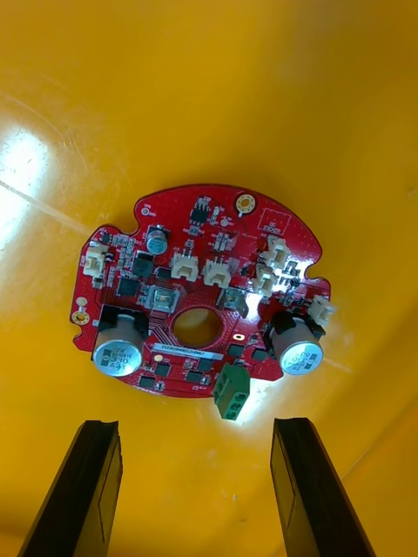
Tell me the width of the circuit board at column 200, row 291 in the real world. Give it in cm. Digits only.
9.0
